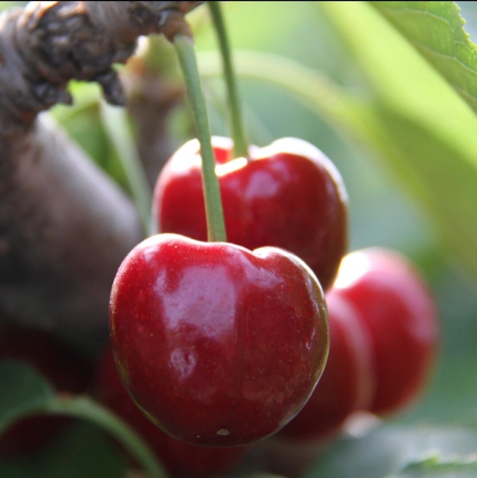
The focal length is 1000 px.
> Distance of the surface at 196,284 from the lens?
11 cm.
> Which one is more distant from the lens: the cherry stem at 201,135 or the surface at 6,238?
The surface at 6,238.
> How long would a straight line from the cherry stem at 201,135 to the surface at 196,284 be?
2 cm.
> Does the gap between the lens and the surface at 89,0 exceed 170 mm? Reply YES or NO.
NO.
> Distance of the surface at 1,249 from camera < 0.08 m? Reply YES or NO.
NO.
